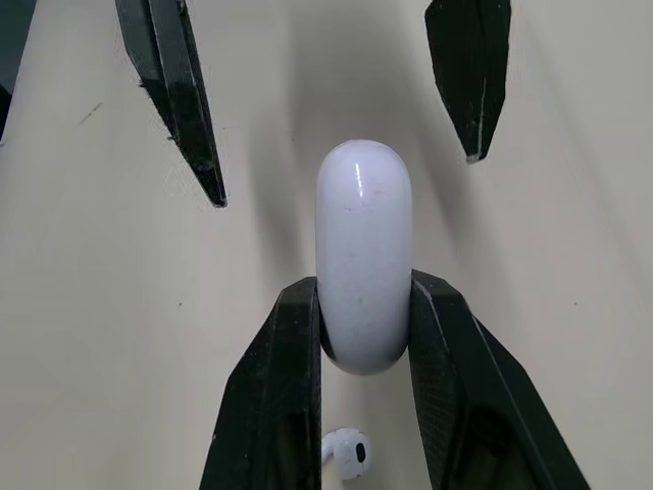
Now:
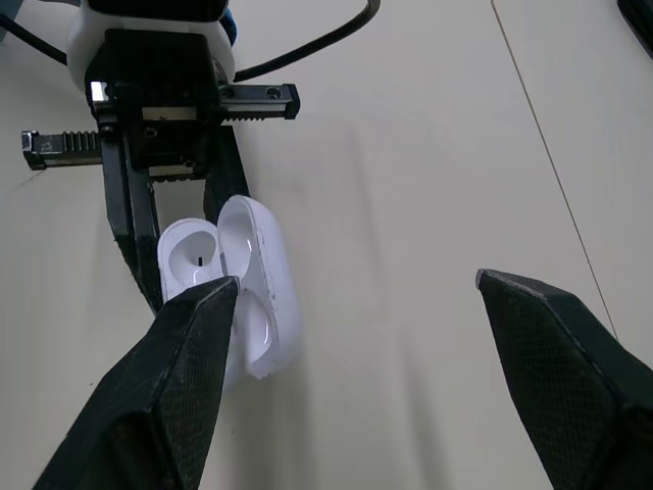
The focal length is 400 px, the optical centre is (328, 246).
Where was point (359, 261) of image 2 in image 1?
hidden
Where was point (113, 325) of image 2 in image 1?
[194, 232]
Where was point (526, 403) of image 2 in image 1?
on the gripper
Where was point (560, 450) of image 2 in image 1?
on the gripper
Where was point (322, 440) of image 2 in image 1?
hidden
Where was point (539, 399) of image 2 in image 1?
on the gripper
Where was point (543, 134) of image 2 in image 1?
out of view
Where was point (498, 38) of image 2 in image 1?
out of view
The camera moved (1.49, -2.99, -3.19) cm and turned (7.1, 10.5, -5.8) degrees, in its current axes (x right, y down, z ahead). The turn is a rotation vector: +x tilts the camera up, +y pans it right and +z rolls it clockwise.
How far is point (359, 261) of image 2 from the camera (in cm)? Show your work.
Same point in image 1: hidden, so can't triangulate
Estimated depth ≈ 23.3 cm
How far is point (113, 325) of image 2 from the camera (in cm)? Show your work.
Same point in image 1: (194, 232)
Lens distortion: small
Corrected for the turn = (194, 232) rotated by (-7.1, -10.5, 5.8) degrees = (106, 264)
Disparity in y = 264 - 325 = -61 px
Pixels from centre = 264 - 246 = 18 px
Depth = (focal length · move down - pixels from centre · move ahead) / disparity = (400 · (-2.99) - 18 · (-3.19)) / (-61) = (-1196 - (-57.42)) / (-61) = -1138.58 / (-61) = 18.7 cm
